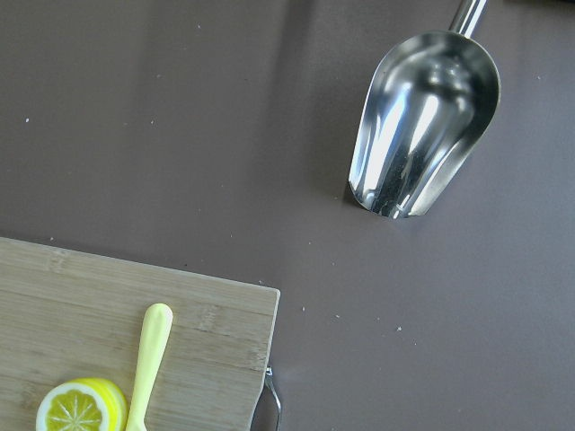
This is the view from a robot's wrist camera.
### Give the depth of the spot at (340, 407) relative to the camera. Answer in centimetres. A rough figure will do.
34 cm.

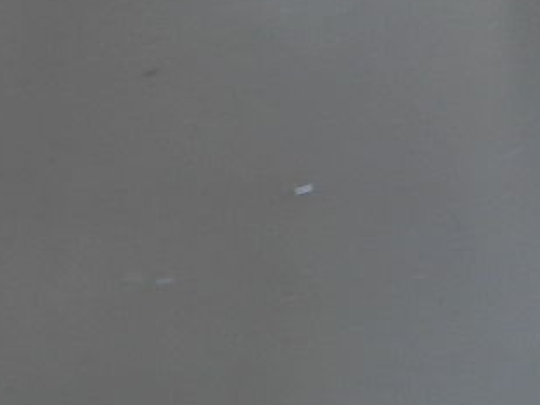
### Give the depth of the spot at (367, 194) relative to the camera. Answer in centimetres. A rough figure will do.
35 cm.

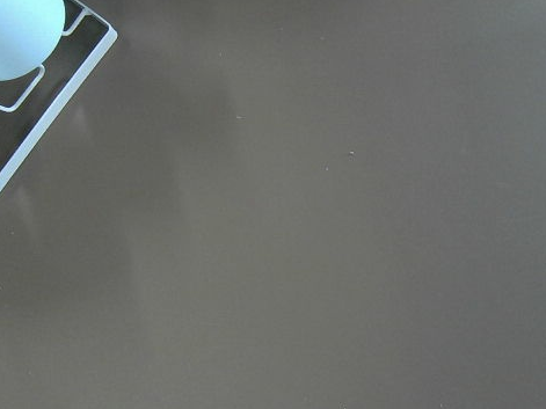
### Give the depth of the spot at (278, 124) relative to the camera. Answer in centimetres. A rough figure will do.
42 cm.

